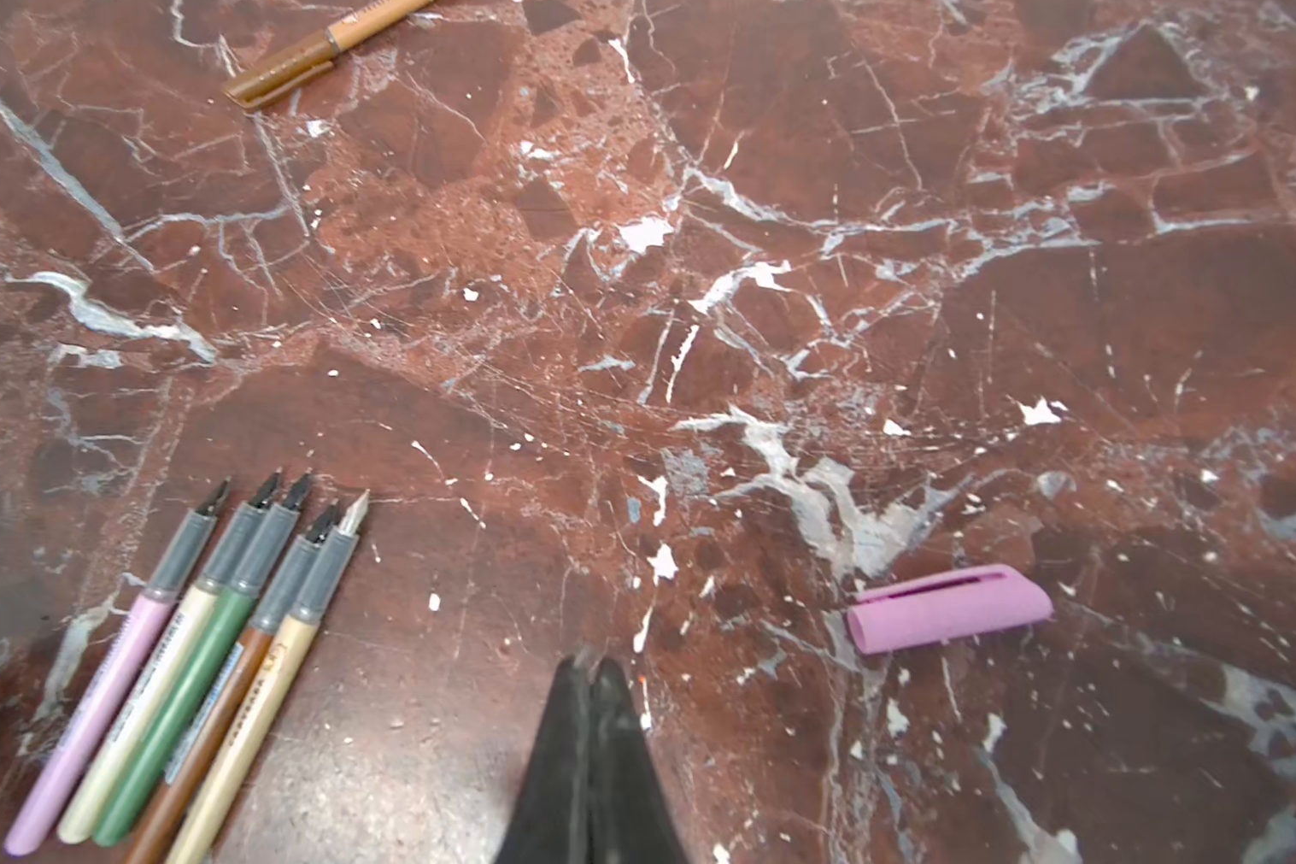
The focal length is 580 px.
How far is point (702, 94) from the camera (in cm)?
26.7
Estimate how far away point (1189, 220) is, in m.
0.222
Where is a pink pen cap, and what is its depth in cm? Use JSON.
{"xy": [964, 602], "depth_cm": 18.0}
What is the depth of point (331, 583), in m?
0.207
